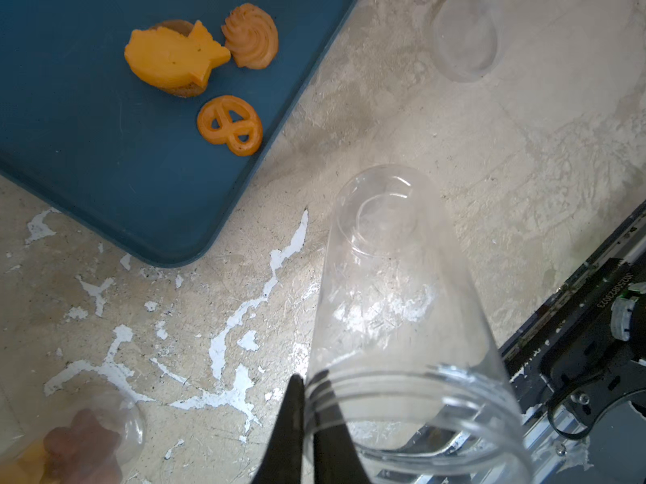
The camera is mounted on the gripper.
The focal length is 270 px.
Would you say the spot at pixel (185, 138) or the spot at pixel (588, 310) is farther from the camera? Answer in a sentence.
I think the spot at pixel (588, 310).
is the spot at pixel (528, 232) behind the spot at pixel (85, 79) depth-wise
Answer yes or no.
yes
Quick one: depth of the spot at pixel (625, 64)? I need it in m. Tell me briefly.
Around 0.269 metres.
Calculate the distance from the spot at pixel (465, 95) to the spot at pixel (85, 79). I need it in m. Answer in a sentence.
The distance is about 0.296 metres.
